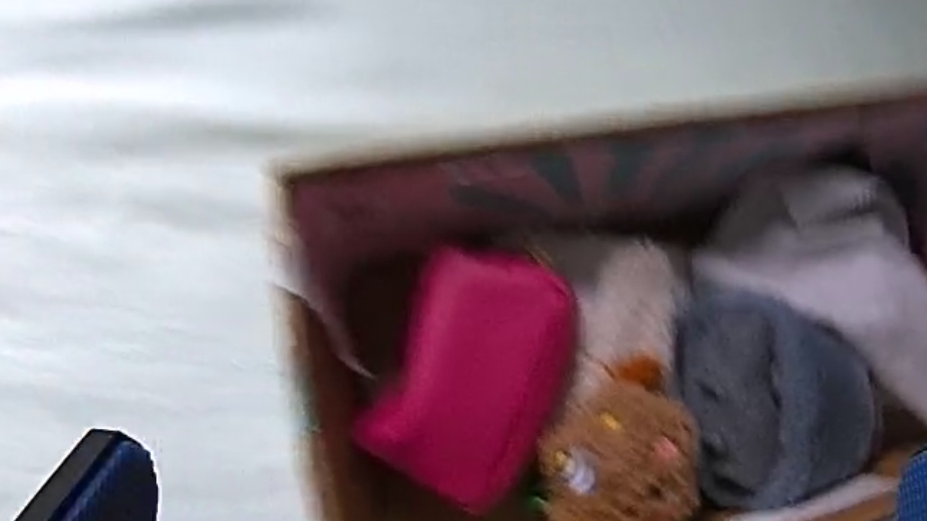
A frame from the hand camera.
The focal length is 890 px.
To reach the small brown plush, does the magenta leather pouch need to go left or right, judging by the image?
right

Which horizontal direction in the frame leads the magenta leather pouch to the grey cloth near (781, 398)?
right

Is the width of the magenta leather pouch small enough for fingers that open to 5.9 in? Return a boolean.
True

